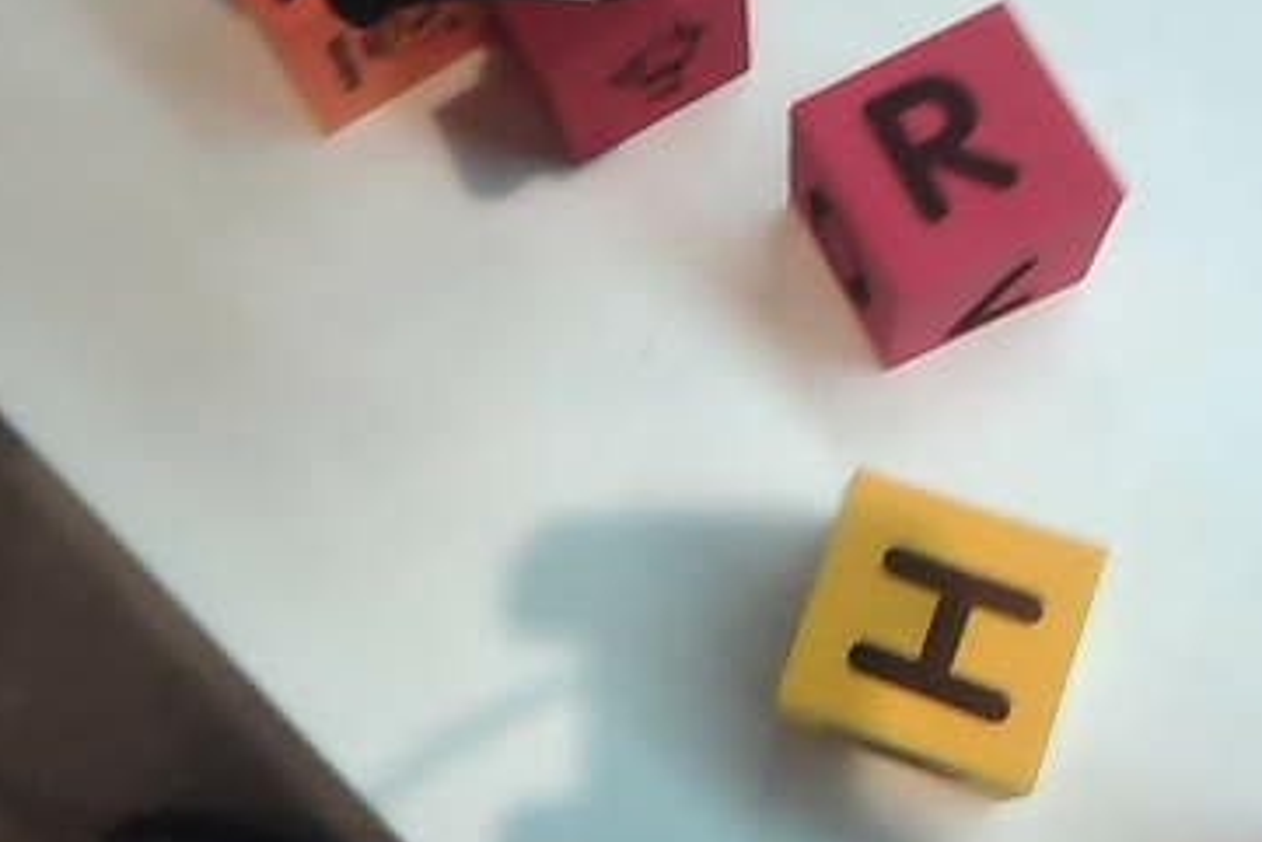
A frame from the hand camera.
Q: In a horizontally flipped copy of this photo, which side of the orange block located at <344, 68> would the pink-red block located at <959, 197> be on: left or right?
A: left
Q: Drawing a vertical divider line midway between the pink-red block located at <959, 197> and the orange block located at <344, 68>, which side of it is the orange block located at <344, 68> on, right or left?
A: left
